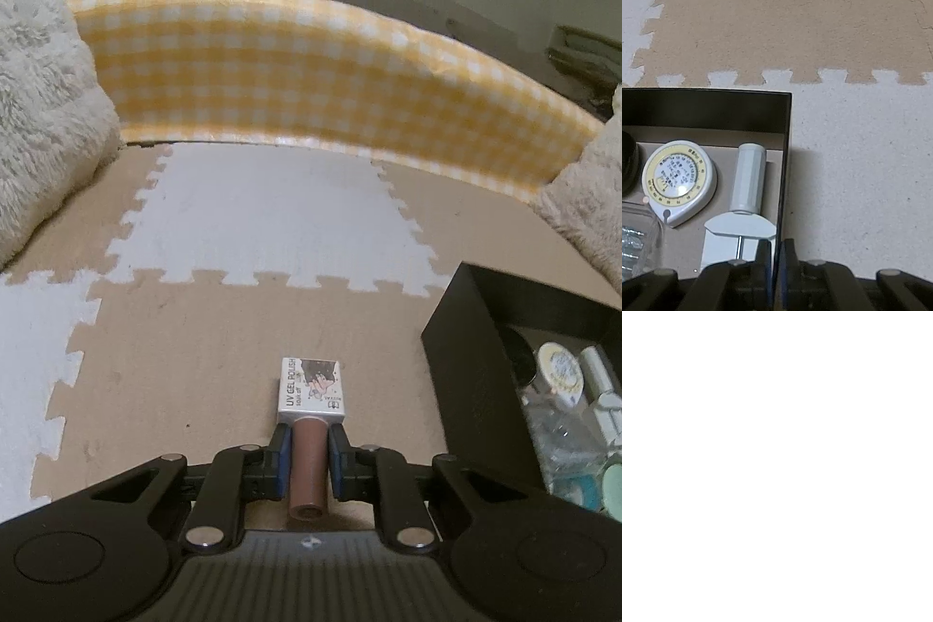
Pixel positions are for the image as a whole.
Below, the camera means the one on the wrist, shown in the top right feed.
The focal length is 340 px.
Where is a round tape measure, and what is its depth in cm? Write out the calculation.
Pixel: (680, 182)
Edges: (648, 202), (709, 157)
Size in the image = sqrt((709 - 648)^2 + (202 - 157)^2) = 76 px
Actual size: about 5.2 cm
Depth = focal length * actual size / size in the image = 340 * 5.2 / 76 = 23.3 cm
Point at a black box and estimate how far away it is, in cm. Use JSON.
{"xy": [662, 107], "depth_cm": 21.3}
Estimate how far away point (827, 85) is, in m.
0.28
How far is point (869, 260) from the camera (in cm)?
21.4
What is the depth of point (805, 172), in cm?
24.3
